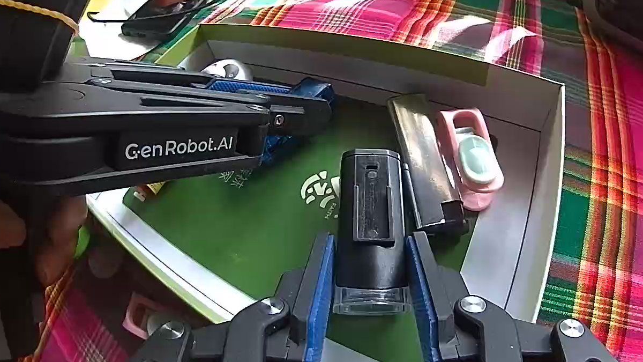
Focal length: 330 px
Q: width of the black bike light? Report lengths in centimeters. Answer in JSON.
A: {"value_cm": 2.4}
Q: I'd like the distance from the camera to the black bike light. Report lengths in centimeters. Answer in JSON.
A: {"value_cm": 11.5}
